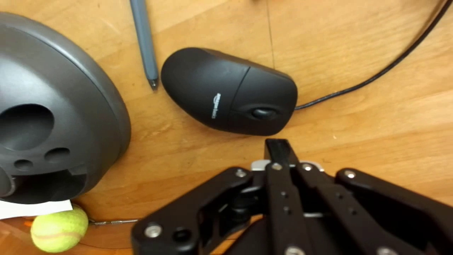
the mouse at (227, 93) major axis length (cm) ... 10.5
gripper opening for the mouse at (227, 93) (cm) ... 5.8
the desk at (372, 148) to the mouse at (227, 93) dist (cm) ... 13.9
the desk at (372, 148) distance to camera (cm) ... 22.5
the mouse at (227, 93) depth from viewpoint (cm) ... 18.2
